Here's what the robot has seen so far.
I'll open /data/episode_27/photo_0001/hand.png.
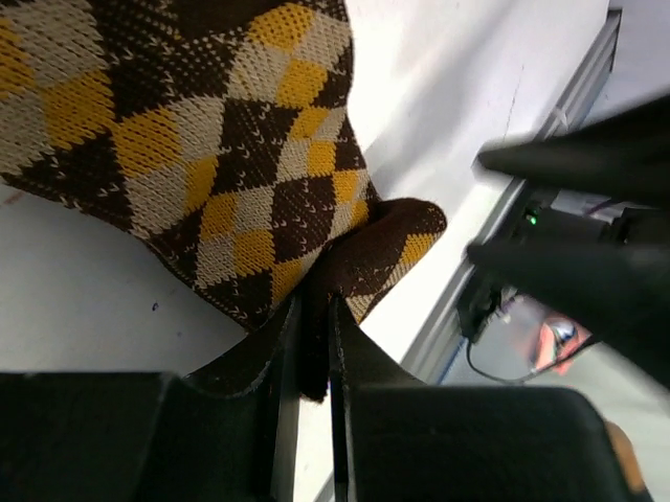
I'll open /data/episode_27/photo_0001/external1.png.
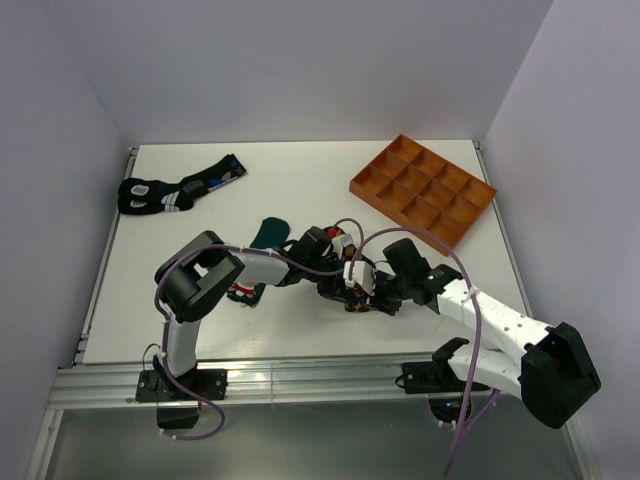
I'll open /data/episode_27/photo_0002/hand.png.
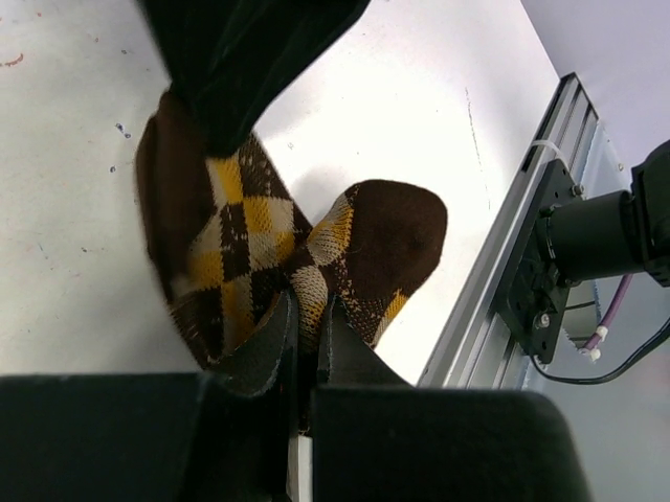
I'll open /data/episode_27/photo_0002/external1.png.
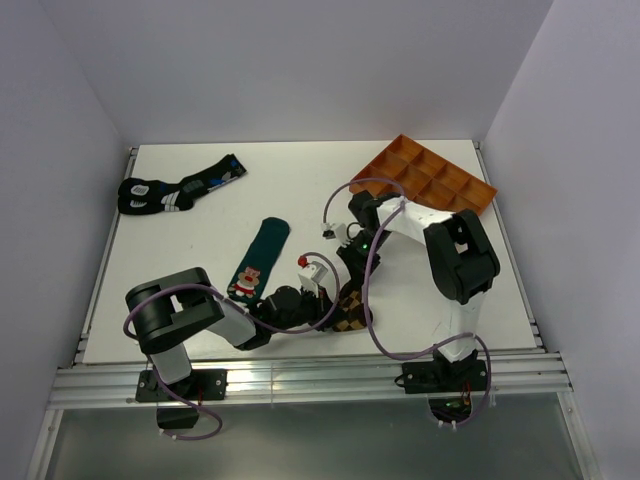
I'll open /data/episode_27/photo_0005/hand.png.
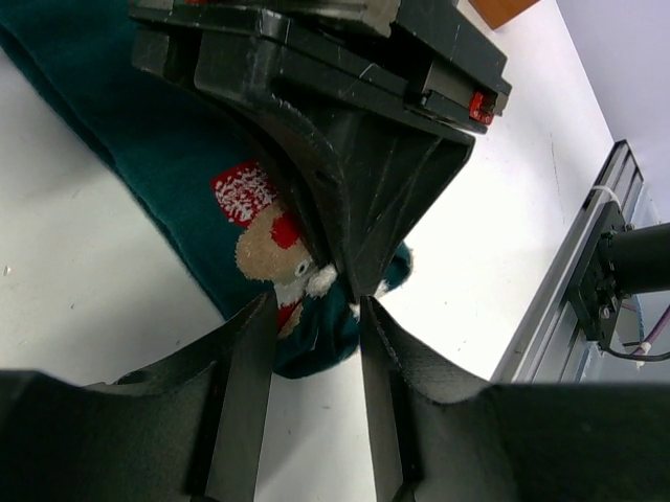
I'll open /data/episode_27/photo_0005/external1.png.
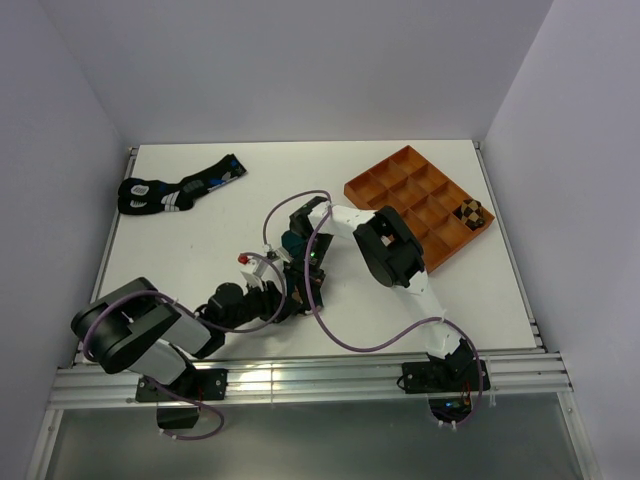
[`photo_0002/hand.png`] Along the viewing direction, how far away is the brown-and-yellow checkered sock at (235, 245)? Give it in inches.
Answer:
5.9 inches
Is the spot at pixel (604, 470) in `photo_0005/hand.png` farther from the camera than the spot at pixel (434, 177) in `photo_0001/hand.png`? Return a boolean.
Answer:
false
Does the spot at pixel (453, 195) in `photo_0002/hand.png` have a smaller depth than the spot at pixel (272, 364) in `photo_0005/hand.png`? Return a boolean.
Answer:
false
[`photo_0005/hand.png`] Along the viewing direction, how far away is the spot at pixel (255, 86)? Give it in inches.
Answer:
3.0 inches
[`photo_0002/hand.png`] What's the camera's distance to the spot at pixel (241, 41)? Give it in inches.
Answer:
4.7 inches
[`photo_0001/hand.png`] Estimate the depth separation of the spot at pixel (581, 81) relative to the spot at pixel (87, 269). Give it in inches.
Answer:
12.1 inches
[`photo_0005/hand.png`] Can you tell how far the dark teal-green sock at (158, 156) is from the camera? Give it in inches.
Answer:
5.7 inches
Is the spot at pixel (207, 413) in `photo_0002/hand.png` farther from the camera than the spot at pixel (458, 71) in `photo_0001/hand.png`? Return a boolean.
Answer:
false
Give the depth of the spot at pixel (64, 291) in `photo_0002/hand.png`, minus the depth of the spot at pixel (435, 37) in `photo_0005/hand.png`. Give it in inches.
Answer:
1.3 inches
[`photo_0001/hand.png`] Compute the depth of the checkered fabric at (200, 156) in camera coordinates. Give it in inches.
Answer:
3.8 inches
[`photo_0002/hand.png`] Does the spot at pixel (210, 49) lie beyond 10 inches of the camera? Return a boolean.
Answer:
false
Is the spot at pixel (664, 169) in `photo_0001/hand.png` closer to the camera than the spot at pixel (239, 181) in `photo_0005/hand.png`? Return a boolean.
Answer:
true
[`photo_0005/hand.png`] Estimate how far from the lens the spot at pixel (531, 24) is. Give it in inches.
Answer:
17.9 inches
